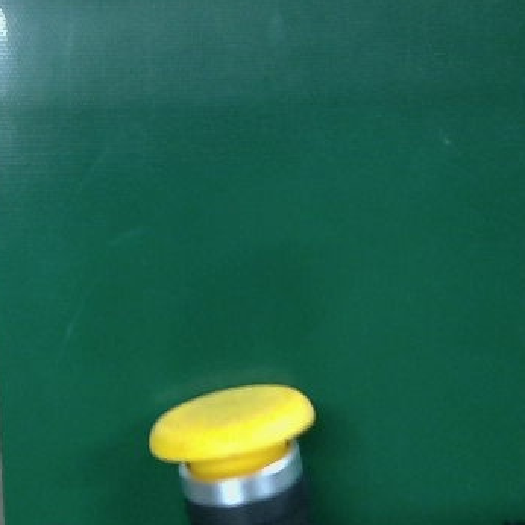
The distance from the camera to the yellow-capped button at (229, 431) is 152 mm.
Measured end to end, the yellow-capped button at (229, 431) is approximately 37 mm.
